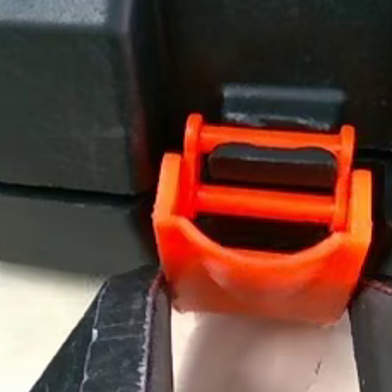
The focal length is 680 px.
How much farther from the camera is the surface at (153, 176) than the surface at (115, 391)?

My estimate is 0.025 meters.

I want to know how far the surface at (325, 305) is from the surface at (153, 189).

Estimated: 0.030 meters.

I'm checking: the surface at (257, 12) further than 0.04 meters from the camera? Reply YES or NO.

YES

